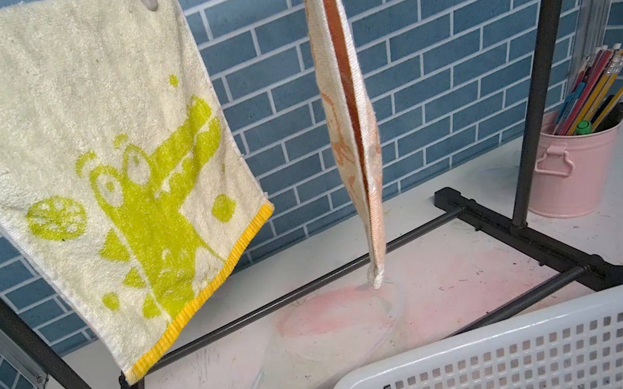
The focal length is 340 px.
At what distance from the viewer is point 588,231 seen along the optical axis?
1.589ft

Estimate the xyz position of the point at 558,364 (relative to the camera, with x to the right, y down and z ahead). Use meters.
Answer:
(0.201, 0.132, 0.283)

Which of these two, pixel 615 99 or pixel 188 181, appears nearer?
pixel 188 181

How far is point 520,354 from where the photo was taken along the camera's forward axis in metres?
0.279

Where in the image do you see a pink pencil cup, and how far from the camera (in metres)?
(575, 167), 0.485 metres

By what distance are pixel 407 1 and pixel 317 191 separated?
31.5cm

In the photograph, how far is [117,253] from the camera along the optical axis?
0.248m

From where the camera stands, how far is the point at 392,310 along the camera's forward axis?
17.26 inches

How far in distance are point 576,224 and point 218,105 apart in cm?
49.2

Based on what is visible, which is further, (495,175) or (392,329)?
(495,175)

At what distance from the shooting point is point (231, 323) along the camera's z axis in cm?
47.1

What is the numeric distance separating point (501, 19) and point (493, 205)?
325 millimetres

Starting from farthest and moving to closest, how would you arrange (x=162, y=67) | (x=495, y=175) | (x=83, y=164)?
(x=495, y=175) > (x=162, y=67) > (x=83, y=164)

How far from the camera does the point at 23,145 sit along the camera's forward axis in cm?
19.3

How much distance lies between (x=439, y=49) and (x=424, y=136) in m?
0.138

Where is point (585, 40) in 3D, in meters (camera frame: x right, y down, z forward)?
(0.515, -0.264, 0.763)

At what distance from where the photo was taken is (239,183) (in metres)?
0.394

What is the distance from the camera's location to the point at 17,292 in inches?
19.05
